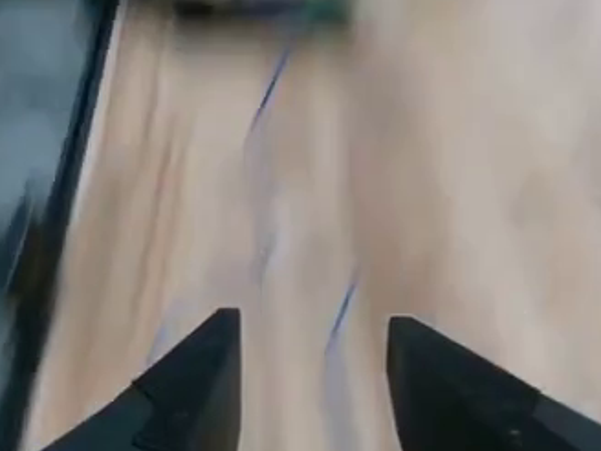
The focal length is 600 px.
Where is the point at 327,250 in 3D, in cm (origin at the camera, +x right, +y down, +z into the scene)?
(1.6, 1.6, 38.0)

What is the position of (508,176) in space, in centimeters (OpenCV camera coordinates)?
(13.9, -3.3, 41.0)

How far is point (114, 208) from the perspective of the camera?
1.363 ft

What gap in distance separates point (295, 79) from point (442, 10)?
157mm

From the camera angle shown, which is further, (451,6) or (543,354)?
(451,6)

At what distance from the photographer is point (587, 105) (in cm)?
44.9

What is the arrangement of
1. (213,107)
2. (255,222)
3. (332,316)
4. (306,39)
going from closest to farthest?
(332,316), (255,222), (213,107), (306,39)

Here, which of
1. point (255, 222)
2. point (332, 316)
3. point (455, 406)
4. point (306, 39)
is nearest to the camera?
point (455, 406)

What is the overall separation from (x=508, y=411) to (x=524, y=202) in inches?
13.64

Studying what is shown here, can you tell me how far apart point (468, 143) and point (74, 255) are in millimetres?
285

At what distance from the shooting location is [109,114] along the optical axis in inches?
18.99

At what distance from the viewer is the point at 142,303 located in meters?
0.363

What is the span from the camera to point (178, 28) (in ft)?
1.821

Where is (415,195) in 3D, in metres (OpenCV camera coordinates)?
(0.076, -0.020, 0.405)

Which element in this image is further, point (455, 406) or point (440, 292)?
point (440, 292)

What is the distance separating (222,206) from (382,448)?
7.59 inches

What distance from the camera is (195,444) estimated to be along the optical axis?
61 millimetres

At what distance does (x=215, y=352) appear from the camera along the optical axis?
0.084 meters

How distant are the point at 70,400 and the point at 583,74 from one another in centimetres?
43.5

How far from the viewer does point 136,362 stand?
337mm

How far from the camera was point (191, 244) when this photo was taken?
15.32 inches

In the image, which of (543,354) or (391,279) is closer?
(543,354)

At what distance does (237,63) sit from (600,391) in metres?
0.368
